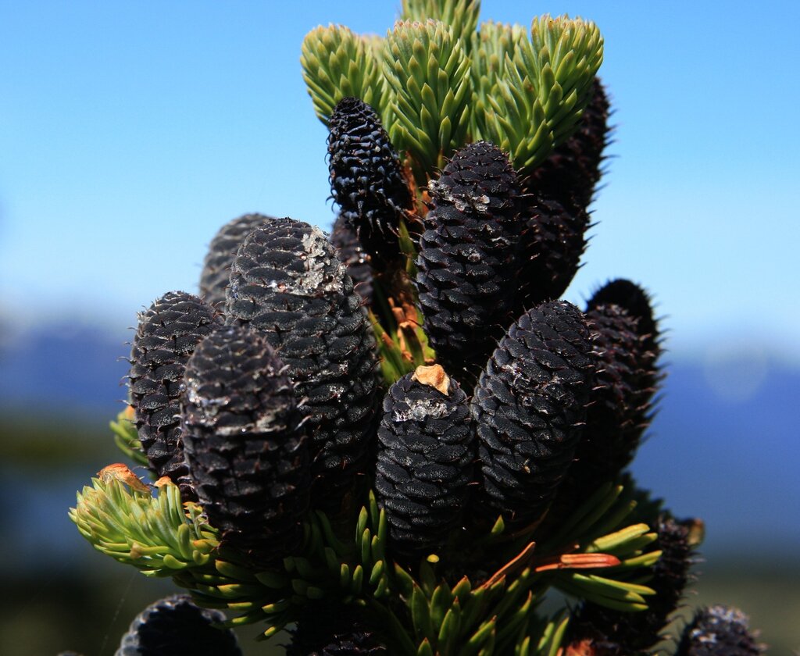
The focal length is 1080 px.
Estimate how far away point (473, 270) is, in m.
0.279
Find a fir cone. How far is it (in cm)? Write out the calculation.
Pixel: (313, 338)
Endpoints: (270, 223), (359, 470)
Size in the image = sqrt((359 - 270)**2 + (470 - 223)**2) = 263 px
Physical size ~ 6.5 cm
Depth = focal length * physical size / size in the image = 1080 * 6.5 / 263 = 26.7 cm
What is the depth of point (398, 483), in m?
0.269
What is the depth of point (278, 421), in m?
0.247
